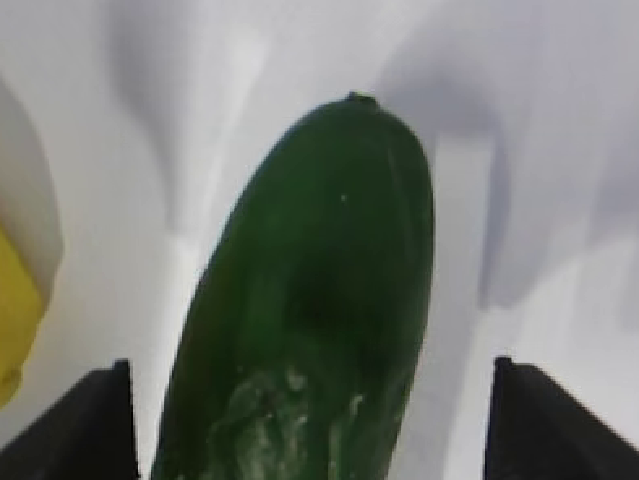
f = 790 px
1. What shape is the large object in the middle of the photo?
Elongated with a rounded end
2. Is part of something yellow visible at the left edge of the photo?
Yes, it is.
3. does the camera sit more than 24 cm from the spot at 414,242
no
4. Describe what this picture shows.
A dark green, cucumber-like item lies on a white surface between two black gripper tips, with part of a yellow object at the left edge.
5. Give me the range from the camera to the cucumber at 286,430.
12.9 cm
